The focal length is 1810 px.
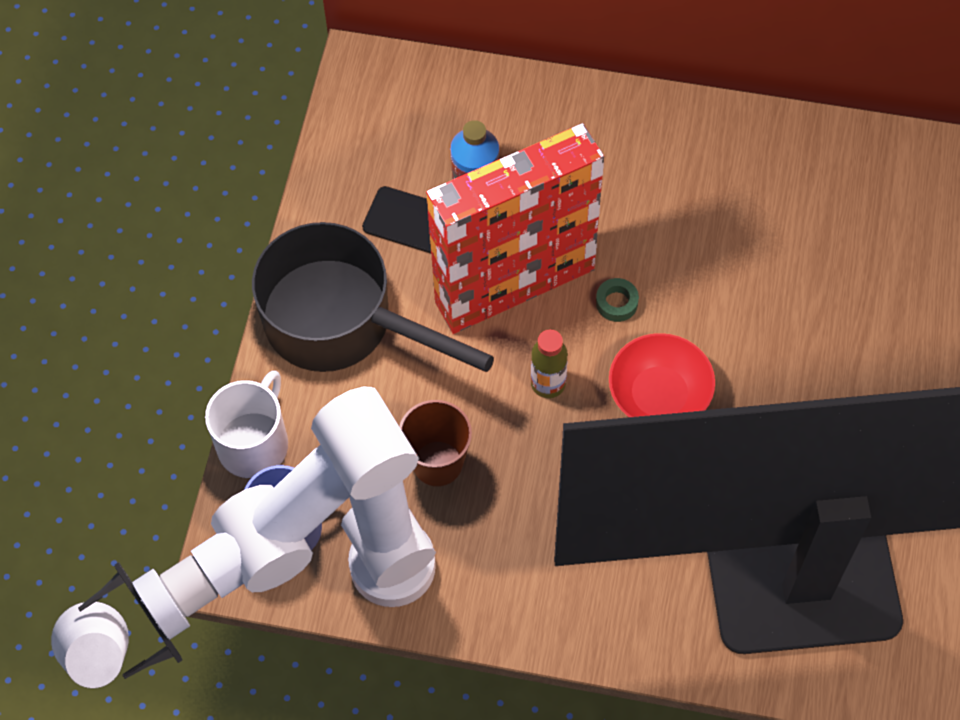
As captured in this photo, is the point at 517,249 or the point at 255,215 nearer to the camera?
the point at 517,249

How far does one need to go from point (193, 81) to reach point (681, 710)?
5.146 ft

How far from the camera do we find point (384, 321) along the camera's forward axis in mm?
2257

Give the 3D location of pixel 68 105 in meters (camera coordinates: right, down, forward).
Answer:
(-0.815, -0.504, 3.588)

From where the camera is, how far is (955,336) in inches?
92.24

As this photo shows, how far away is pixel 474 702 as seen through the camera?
3.043 metres

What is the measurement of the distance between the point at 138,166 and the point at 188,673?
102.8 centimetres

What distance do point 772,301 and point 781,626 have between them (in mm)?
446

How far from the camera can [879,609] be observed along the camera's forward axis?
2.171 m

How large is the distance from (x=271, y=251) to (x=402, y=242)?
0.187 metres

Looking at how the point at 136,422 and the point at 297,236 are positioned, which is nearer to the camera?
the point at 297,236

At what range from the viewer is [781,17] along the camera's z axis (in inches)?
93.82

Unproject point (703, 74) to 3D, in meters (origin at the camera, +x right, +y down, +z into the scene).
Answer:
(0.312, -0.398, 2.527)

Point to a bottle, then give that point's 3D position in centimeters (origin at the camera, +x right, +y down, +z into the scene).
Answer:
(549, 365), at (8.6, 0.7, 223.2)

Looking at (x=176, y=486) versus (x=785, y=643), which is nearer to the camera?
(x=785, y=643)

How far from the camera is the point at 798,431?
5.820 feet

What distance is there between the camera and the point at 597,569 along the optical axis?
7.247ft

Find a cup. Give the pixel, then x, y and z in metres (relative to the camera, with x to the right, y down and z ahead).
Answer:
(90, 644), at (-0.401, 0.293, 1.868)

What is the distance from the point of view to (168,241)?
3447mm
